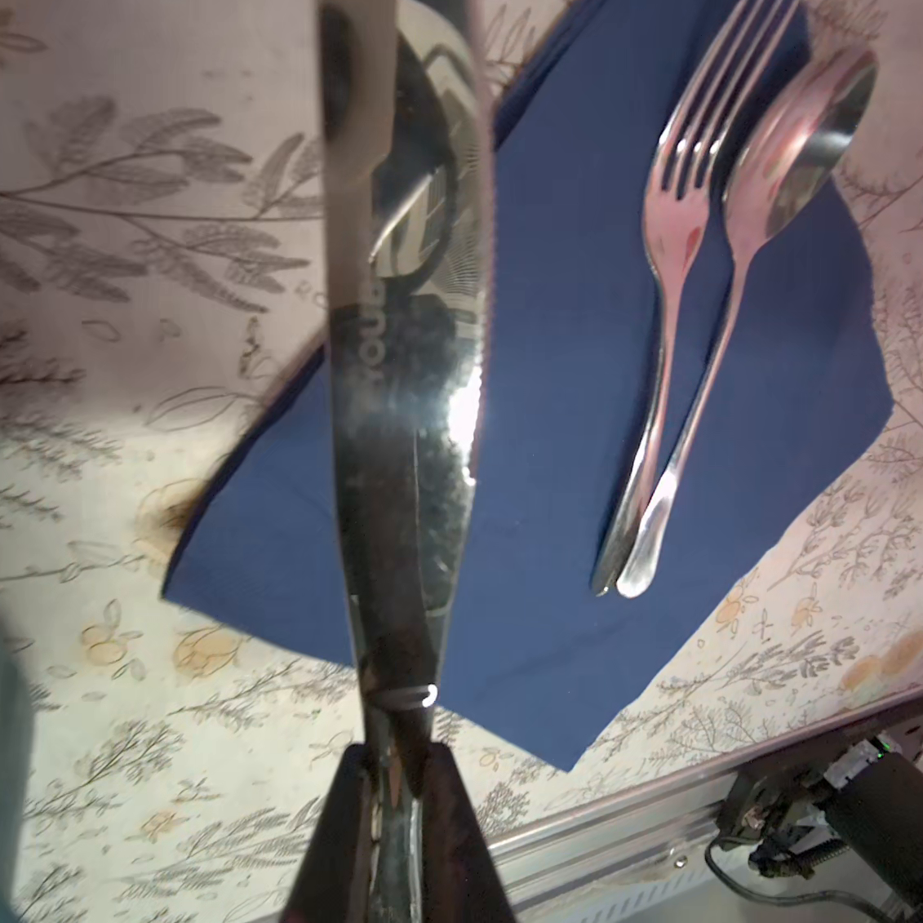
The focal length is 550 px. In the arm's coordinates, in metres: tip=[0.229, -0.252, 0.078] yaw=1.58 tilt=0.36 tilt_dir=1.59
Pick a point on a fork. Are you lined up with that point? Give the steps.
Fork: pixel (679, 200)
Spot straight below the gripper: (307, 550)
Gap right in the image ~ 0.105 m
Gap up in the image ~ 0.080 m
Image right, in the arm's axes = (cos(yaw), sin(yaw)) = (cos(1.58), sin(1.58)) = (-0.009, 1.000)
Image up, in the arm's axes = (-sin(yaw), cos(yaw)) = (-1.000, -0.009)
Move = gap right * image right + gap up * image up = 0.105 * (-0.009, 1.000) + 0.080 * (-1.000, -0.009) = (-0.081, 0.104) m
New position = tip + move = (0.229, -0.252) + (-0.081, 0.104) = (0.148, -0.148) m
Length of the move = sqrt((-0.081)**2 + 0.104**2) = 0.132 m
Lined up (within 0.02 m)? 0.132 >= 0.02, so no
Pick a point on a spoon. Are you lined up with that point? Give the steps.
Spoon: pixel (788, 159)
Spot straight below the gripper: (307, 550)
Gap right in the image ~ 0.129 m
Gap up in the image ~ 0.089 m
Image right, in the arm's axes = (cos(yaw), sin(yaw)) = (cos(1.58), sin(1.58)) = (-0.009, 1.000)
Image up, in the arm's axes = (-sin(yaw), cos(yaw)) = (-1.000, -0.009)
Move = gap right * image right + gap up * image up = 0.129 * (-0.009, 1.000) + 0.089 * (-1.000, -0.009) = (-0.090, 0.128) m
New position = tip + move = (0.229, -0.252) + (-0.090, 0.128) = (0.139, -0.124) m
Length of the move = sqrt((-0.090)**2 + 0.128**2) = 0.156 m
Lined up (within 0.02 m)? 0.156 >= 0.02, so no
